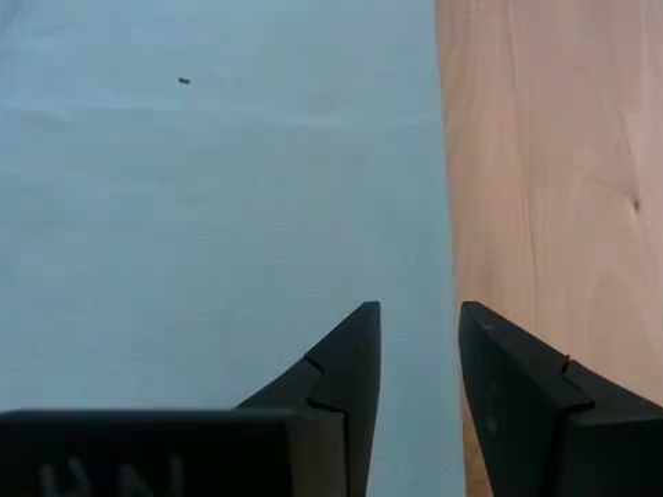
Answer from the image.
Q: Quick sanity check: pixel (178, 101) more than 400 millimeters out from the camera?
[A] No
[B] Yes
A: [A] No
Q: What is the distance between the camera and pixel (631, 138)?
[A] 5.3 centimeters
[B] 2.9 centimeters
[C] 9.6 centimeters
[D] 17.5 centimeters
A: [D] 17.5 centimeters
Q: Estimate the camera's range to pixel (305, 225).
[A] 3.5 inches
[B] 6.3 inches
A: [B] 6.3 inches
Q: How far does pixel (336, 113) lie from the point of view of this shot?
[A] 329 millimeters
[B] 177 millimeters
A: [B] 177 millimeters
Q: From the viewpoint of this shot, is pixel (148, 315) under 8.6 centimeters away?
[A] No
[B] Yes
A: [A] No
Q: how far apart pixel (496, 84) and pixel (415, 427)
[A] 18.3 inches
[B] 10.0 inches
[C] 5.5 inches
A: [C] 5.5 inches
